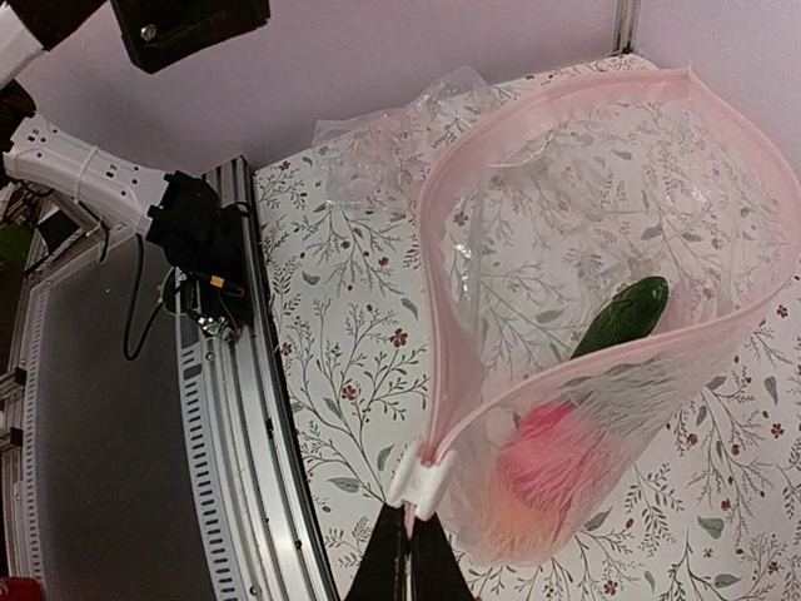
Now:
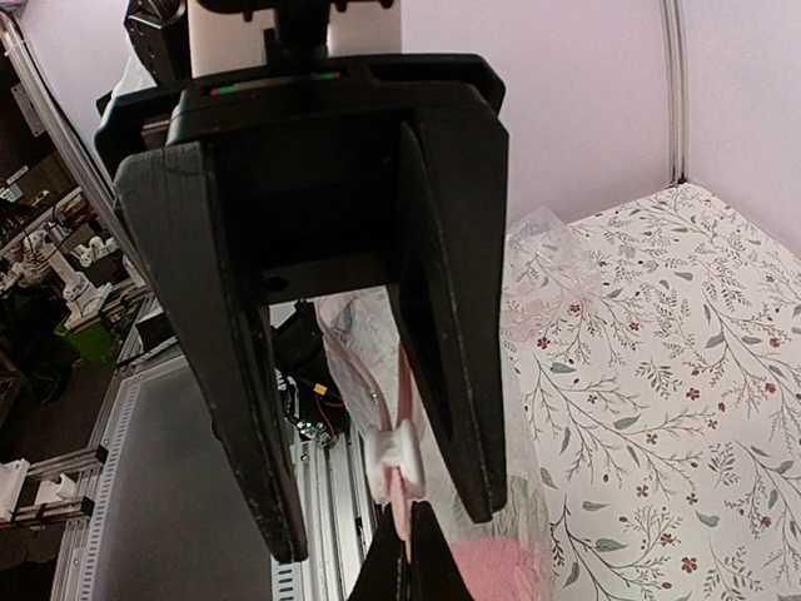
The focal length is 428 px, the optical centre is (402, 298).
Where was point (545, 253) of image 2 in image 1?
[465, 117]
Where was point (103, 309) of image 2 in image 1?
[7, 213]
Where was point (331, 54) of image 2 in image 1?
out of view
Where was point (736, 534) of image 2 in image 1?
[661, 449]
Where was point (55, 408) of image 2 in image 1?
out of view
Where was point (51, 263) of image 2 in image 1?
out of view
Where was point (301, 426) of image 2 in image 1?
[202, 322]
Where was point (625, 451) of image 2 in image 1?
[547, 348]
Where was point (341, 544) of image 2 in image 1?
[253, 449]
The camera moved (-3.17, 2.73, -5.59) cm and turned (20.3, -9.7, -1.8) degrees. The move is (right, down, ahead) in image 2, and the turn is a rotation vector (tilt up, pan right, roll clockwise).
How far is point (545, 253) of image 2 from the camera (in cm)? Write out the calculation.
Same point in image 1: (465, 117)
Lens distortion: too large to triangulate
Depth ≈ 67.2 cm
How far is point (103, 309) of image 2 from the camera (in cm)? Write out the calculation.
Same point in image 1: (7, 213)
Lens distortion: too large to triangulate
Depth ≈ 106.7 cm
